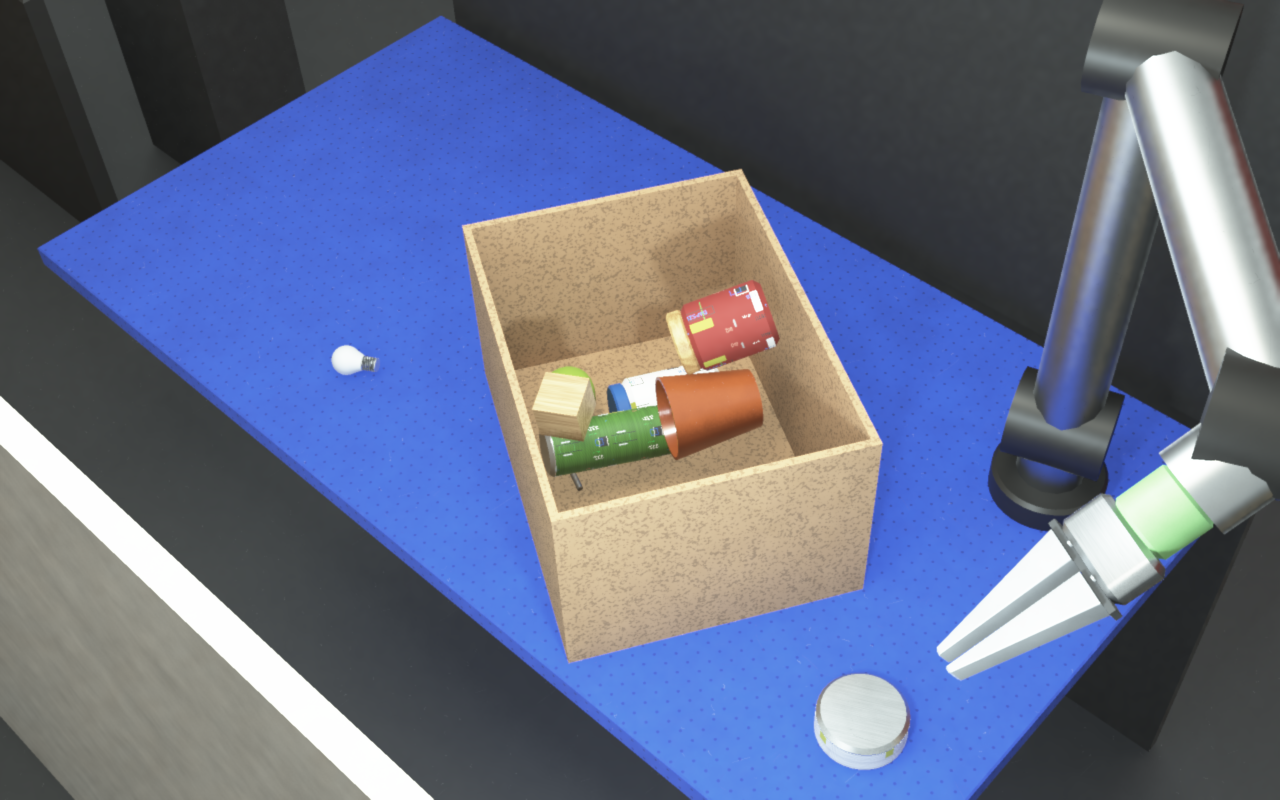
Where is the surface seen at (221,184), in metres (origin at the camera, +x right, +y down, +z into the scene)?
(-0.541, -0.279, 1.946)

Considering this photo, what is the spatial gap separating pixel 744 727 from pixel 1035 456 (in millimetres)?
392

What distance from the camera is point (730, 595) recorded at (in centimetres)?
143.2

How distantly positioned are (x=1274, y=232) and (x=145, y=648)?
3.579 ft

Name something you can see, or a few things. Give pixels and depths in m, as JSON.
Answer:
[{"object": "jar", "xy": [723, 327], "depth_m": 1.428}, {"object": "cube", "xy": [564, 406], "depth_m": 1.454}]

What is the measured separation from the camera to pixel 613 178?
1.930m

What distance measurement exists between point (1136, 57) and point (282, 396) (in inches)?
38.85

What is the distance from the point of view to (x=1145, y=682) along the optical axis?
6.479 feet

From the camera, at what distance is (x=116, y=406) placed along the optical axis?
2555 mm

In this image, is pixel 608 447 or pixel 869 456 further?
pixel 608 447

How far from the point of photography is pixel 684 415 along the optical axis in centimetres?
143.5

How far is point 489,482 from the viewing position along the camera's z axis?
159.5 centimetres

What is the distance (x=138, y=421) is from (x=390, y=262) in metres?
0.903

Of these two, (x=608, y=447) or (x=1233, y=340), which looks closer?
(x=1233, y=340)

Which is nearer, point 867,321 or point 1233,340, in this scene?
point 1233,340

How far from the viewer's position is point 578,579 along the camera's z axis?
1347 millimetres

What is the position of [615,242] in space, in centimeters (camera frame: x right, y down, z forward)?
(-2.6, -16.8, 160.4)

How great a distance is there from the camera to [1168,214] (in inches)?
42.90
